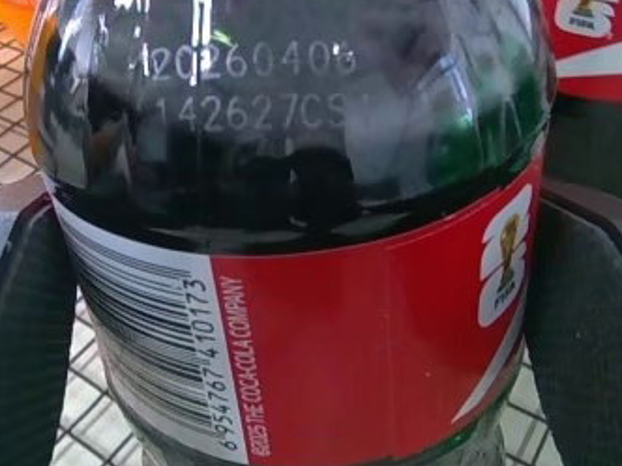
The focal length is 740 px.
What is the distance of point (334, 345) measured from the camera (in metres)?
0.074

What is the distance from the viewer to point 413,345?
0.076m

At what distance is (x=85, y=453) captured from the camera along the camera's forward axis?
0.163 m

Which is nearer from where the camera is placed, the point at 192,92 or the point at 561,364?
the point at 192,92

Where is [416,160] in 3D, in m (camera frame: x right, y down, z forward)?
(0.009, -0.007, 0.066)

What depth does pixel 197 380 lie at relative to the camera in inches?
3.08

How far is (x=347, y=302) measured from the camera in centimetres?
7.1

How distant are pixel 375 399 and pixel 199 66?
0.039m

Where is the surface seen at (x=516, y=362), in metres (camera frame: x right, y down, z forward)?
(0.025, 0.015, 0.096)

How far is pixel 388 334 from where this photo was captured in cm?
7.4

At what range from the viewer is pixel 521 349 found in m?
0.096

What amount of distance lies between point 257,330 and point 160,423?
0.024m

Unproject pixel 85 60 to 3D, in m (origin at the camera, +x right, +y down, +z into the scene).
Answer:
(-0.022, -0.016, 0.068)

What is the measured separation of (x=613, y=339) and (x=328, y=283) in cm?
3.0

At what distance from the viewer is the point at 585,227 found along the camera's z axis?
0.083 meters

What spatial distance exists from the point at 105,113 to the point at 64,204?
0.012 m

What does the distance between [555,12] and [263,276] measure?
10.1cm

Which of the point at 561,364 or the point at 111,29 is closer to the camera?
the point at 111,29

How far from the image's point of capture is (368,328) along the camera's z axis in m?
0.073
